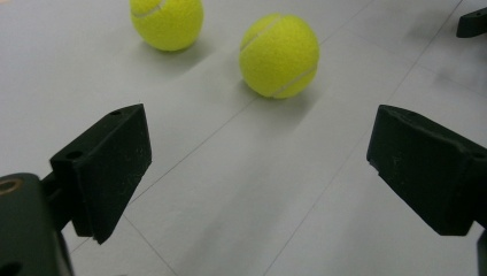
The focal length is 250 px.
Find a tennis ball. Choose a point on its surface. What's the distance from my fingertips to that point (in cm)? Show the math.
Where the fingertips would meet: at (254, 127), depth: about 10.8 cm
Tennis ball: at (279, 46), depth: about 17.6 cm
Ahead = object depth - fingertip depth = 17.6 - 10.8 = 6.8 cm
Right of the fingertips: about 2.1 cm
Down from the fingertips: about -6.0 cm
Straight-line distance = sqrt(ahead^2 + right^2 + down^2) = sqrt(6.8^2 + 2.1^2 + (-6.0)^2) = 9.3 cm
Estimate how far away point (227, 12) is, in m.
0.300
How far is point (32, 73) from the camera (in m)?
0.225
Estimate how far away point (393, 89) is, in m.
0.246
